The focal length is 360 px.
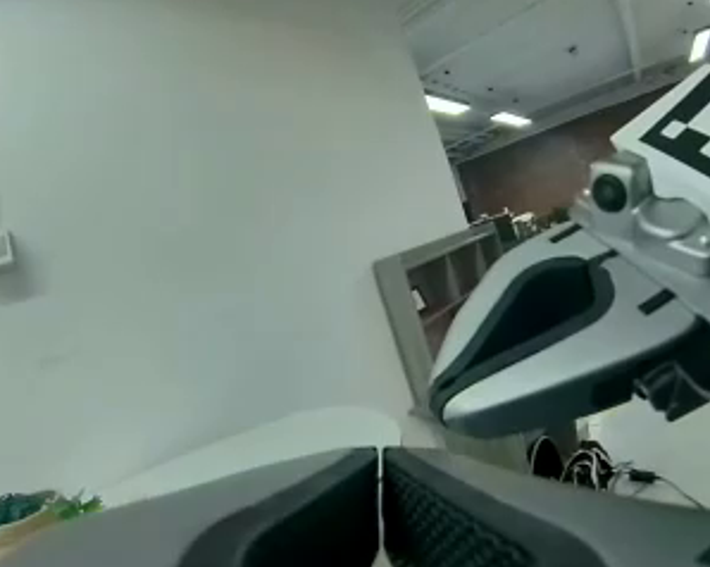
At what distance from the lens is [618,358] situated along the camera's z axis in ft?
0.350

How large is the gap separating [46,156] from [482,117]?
4.878 metres

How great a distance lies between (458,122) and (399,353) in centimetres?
416.0

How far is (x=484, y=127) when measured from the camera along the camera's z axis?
4.723 m

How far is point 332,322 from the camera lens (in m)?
1.242

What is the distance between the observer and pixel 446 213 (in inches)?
74.05

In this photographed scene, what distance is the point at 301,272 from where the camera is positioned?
118.9 centimetres

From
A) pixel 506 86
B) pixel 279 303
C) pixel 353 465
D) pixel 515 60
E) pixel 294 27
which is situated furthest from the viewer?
pixel 506 86

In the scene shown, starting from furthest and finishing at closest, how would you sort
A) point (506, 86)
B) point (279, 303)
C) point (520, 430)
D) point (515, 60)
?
point (506, 86)
point (515, 60)
point (279, 303)
point (520, 430)

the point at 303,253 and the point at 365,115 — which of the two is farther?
the point at 365,115

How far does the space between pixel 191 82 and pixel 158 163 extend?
315 mm

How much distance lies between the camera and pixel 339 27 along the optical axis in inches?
59.84

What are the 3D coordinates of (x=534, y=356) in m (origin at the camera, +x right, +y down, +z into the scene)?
(0.067, 0.028, 0.125)

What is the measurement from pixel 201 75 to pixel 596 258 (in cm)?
126.3

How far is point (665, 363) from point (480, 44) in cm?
367.6

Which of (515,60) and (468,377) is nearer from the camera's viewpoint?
(468,377)

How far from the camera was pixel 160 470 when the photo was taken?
750mm

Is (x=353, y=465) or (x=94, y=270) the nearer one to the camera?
(x=353, y=465)

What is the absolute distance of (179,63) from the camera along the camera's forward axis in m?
0.972

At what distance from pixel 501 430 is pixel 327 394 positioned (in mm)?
1113

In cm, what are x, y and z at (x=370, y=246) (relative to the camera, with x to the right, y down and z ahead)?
(6.2, -14.9, 143.6)

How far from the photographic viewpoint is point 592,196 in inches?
5.56

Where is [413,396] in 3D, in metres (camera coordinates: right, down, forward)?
(0.242, 0.477, 1.462)
